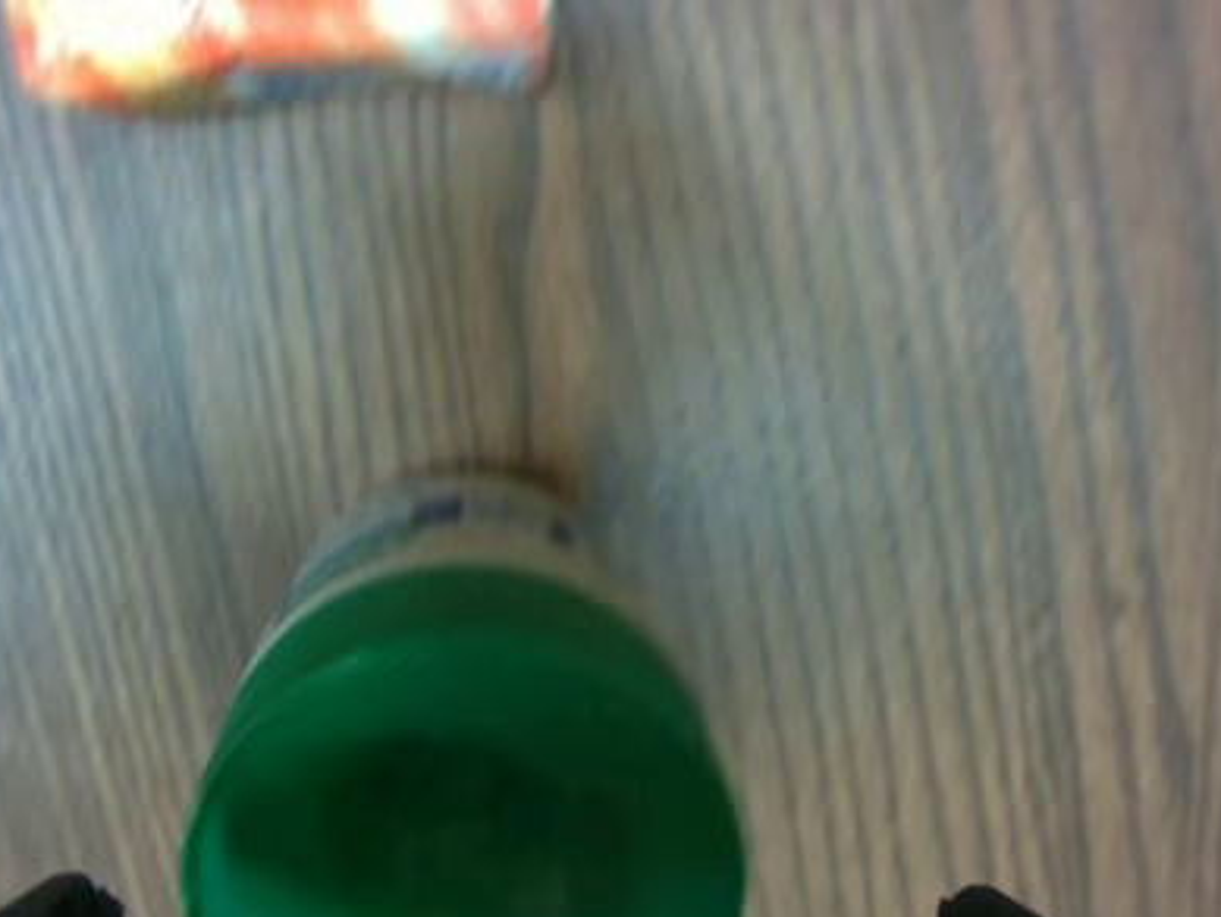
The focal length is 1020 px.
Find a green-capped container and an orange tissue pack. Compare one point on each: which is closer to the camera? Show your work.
Green-capped container: at (466, 868), depth: about 11.4 cm
Orange tissue pack: at (108, 51), depth: about 14.1 cm
Depths: 11.4 < 14.1
Closer to the camera: green-capped container
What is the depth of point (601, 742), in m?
0.112
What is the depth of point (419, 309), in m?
0.179
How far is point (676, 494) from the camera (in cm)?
19.2
